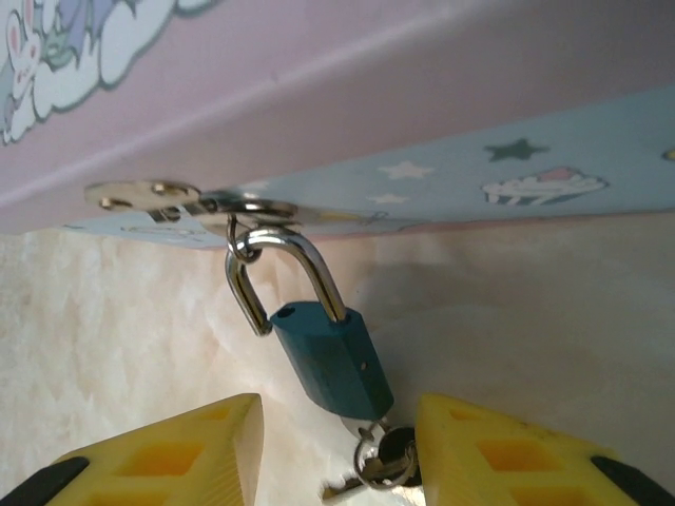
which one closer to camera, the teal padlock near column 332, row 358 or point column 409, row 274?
The nearer one is the teal padlock near column 332, row 358.

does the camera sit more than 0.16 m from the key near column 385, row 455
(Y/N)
N.

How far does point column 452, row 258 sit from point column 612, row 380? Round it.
0.04 m or so.

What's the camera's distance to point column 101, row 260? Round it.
Around 0.21 m.

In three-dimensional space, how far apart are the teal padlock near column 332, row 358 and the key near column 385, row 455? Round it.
Around 0.03 m, point to point.

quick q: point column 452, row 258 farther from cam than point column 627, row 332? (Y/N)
Y.

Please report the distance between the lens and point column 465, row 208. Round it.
0.08 m from the camera.

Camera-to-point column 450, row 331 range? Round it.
It's 0.10 m away.

